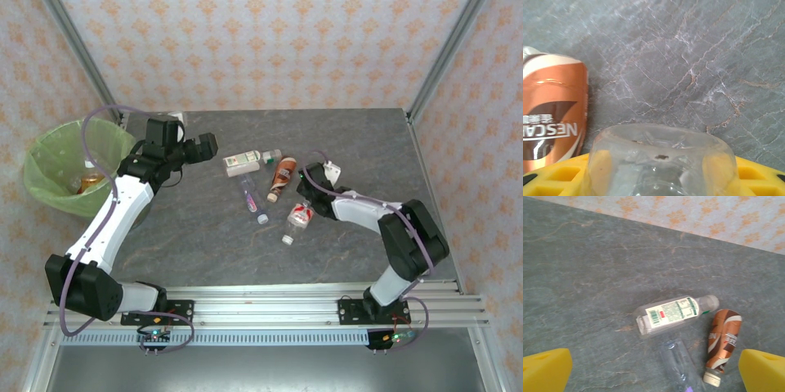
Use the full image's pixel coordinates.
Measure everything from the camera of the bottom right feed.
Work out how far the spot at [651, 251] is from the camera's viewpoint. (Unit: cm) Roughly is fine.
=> 46
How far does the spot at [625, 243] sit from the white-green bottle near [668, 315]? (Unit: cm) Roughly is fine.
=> 23
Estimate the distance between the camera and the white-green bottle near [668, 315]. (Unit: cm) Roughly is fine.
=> 32
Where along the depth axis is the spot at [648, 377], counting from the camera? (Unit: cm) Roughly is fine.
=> 33
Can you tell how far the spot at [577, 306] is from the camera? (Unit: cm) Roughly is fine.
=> 34
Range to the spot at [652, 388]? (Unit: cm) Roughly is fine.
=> 32
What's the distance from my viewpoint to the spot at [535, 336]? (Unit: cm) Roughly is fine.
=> 29
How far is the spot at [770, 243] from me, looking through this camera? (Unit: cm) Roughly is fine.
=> 60
